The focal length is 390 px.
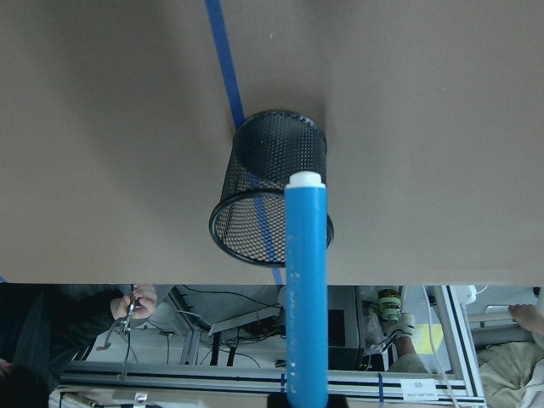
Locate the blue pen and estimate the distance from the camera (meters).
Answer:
[307, 288], 0.124 meters

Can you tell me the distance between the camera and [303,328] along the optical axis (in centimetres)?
12.4

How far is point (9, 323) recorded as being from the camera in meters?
0.879

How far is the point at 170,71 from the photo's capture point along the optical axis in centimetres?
30.2

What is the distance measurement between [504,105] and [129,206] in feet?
1.196

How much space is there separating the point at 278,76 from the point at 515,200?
256 mm

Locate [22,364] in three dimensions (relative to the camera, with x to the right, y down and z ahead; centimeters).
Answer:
(-56.2, 36.4, 87.7)

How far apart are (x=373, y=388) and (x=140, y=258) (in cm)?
72.2

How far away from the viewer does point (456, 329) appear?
1.013 metres

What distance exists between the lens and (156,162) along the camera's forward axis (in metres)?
0.375

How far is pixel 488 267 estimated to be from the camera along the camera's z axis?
45.2 centimetres

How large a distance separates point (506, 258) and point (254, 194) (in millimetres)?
335

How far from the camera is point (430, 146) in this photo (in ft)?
1.095

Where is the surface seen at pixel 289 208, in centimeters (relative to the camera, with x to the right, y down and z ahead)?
(0.6, 0.2, 12.8)

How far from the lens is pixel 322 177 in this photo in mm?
301

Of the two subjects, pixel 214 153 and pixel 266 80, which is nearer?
pixel 266 80

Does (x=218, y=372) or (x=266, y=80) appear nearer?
(x=266, y=80)
